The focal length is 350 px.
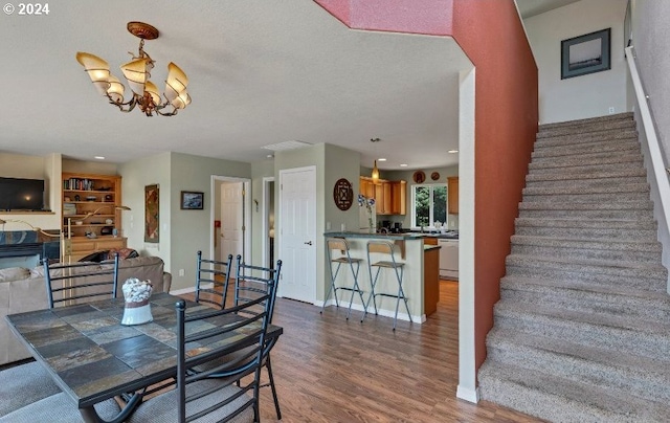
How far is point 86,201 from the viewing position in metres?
6.62

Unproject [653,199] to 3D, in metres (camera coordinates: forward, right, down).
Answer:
(3.09, 2.83, -0.11)

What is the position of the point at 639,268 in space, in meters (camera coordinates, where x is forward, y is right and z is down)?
(2.72, 2.38, 0.45)

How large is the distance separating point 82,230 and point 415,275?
6.18 meters

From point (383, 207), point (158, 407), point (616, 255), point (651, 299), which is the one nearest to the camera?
point (158, 407)

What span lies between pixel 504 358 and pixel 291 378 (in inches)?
63.7

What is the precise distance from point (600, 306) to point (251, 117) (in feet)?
11.5

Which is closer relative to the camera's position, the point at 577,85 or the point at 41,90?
the point at 41,90

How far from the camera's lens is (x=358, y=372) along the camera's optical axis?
2.85m

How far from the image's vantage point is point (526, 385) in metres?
2.30

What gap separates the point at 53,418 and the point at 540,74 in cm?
729

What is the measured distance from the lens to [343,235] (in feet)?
14.9

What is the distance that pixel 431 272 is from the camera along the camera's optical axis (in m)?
4.55

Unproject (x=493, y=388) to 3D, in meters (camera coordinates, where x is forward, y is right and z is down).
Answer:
(2.39, 1.09, 1.22)

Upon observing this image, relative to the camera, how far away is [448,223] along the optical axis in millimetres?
7934

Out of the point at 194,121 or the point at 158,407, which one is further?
the point at 194,121

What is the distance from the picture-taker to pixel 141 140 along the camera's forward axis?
4.83 meters

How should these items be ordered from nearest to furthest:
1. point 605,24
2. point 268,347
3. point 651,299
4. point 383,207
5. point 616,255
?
1. point 268,347
2. point 651,299
3. point 616,255
4. point 605,24
5. point 383,207

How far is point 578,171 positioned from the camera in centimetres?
391

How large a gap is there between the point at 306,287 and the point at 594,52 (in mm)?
5876

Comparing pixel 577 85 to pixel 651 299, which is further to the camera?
pixel 577 85

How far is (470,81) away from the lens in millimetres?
2469

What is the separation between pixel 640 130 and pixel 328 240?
147 inches
